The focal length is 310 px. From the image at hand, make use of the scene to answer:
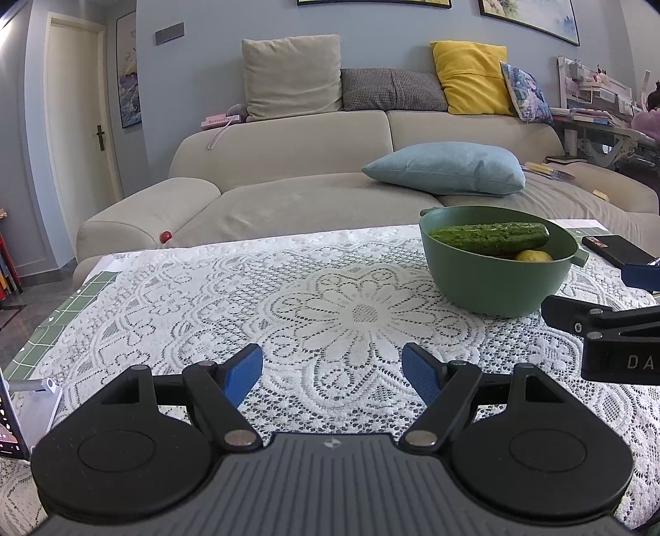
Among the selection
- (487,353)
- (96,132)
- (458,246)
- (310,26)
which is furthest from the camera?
(96,132)

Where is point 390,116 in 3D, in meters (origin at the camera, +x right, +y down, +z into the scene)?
(0.260, -0.703, 1.217)

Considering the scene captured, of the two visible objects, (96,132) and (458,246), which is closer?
(458,246)

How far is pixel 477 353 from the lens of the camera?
260mm

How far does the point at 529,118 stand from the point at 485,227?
1.365 meters

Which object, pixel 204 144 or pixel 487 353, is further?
pixel 204 144

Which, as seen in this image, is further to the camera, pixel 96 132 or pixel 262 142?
pixel 96 132

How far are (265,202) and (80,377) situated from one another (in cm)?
64.1

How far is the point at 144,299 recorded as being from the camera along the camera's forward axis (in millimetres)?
407

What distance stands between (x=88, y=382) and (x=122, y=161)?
289.7cm

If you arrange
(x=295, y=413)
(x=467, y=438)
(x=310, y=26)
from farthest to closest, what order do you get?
(x=310, y=26) → (x=295, y=413) → (x=467, y=438)

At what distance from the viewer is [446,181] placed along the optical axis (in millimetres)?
755

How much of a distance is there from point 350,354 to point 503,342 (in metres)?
0.154

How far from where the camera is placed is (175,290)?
0.427 meters

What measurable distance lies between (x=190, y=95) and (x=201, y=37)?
32.9 centimetres

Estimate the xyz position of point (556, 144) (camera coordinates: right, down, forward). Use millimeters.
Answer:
(1198, -696, 1203)

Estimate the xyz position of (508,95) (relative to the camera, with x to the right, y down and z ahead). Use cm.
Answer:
(89.7, -91.4, 116.9)

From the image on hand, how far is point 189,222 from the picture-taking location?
795 mm

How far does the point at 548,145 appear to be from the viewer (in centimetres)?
120.4

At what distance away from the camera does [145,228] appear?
0.706 m

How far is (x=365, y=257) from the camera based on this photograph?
1.547ft

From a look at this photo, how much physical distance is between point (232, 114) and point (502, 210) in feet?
4.269

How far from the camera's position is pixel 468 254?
0.860ft
